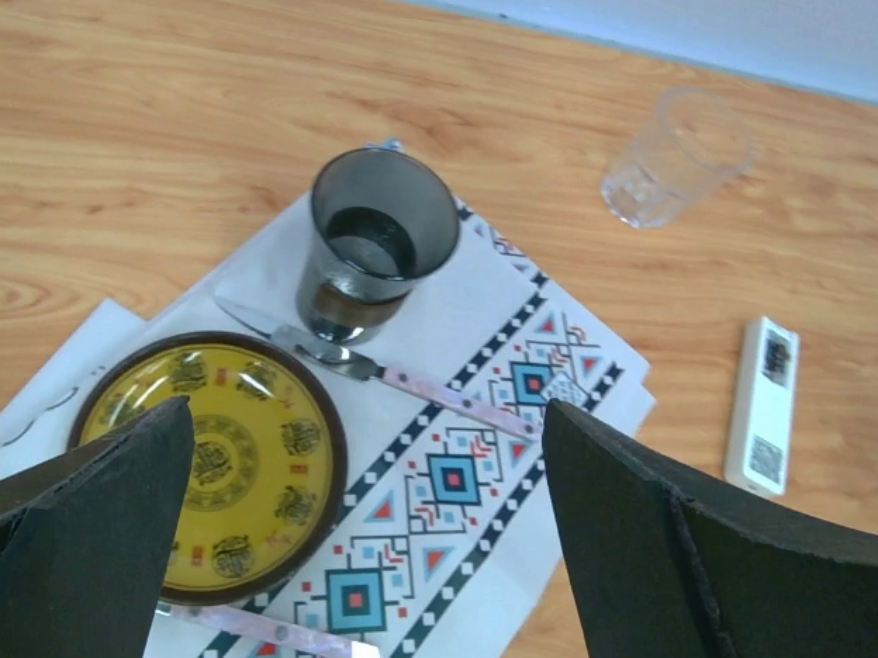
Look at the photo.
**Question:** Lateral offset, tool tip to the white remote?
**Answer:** right: 0.301 m

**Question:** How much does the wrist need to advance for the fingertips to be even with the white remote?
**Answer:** 0.180 m

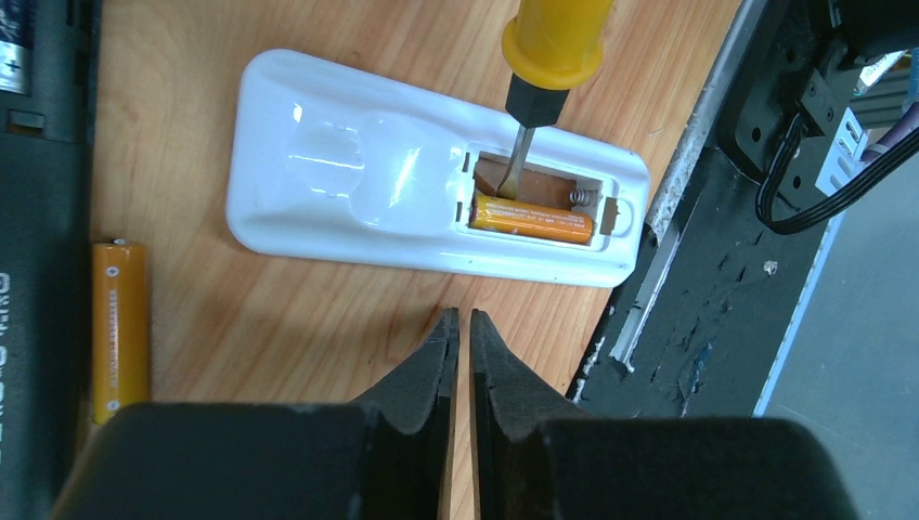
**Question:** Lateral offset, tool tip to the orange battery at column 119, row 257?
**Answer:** left: 0.076 m

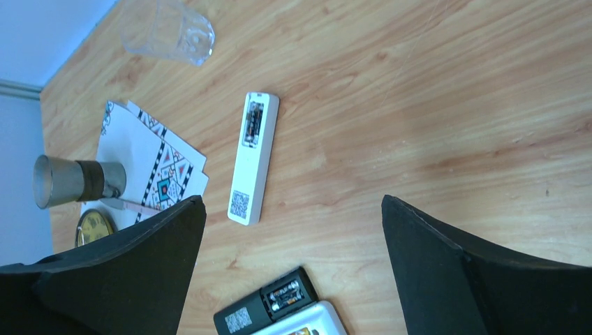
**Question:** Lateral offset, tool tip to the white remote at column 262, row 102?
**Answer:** left: 0.029 m

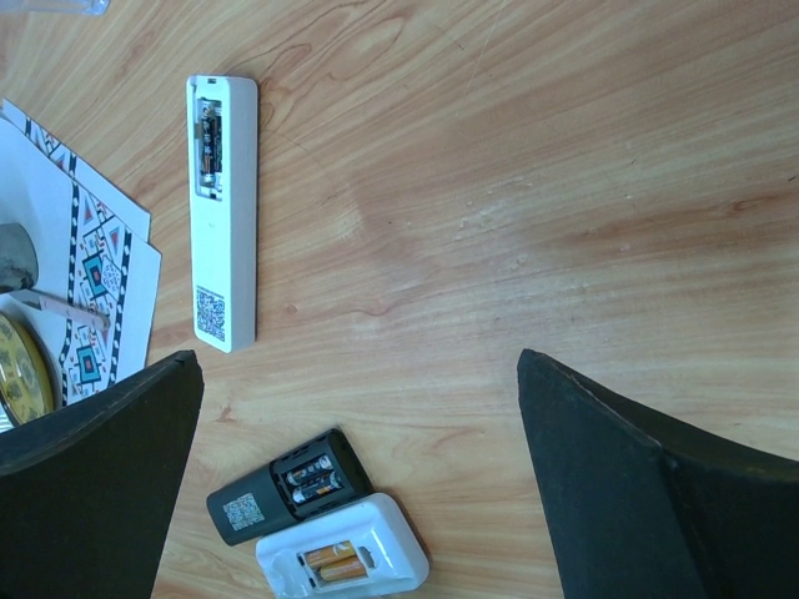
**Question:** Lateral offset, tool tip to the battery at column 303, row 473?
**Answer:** left: 0.025 m

